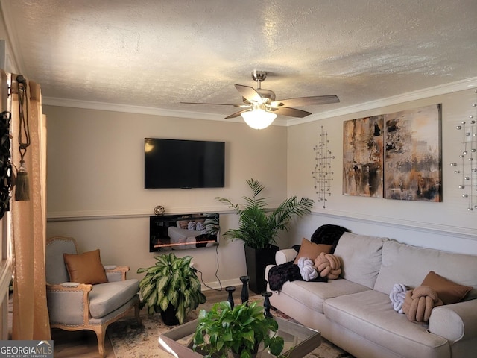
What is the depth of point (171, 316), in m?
3.62
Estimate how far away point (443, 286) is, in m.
2.73
